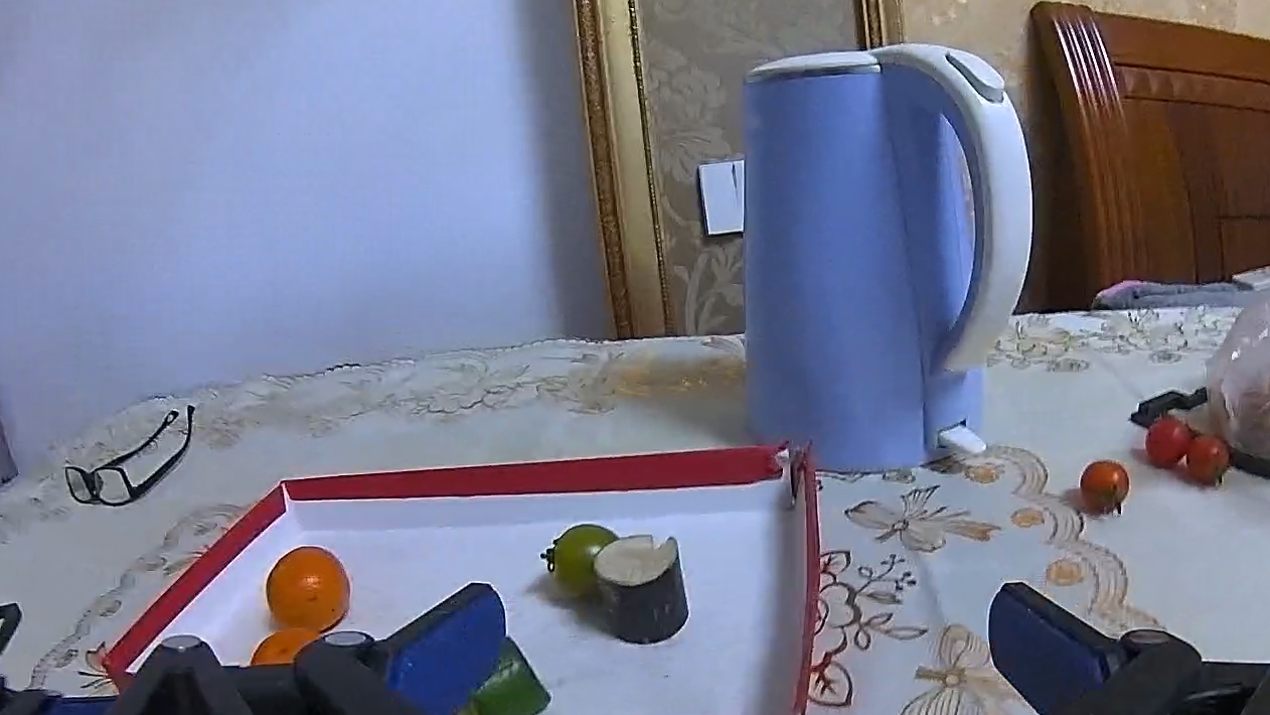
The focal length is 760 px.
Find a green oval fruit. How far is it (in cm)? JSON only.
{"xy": [569, 559], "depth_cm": 31.5}
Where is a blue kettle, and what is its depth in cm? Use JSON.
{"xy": [883, 282], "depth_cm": 38.7}
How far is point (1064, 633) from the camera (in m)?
0.100
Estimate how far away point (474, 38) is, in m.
0.873
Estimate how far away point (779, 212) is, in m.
0.397
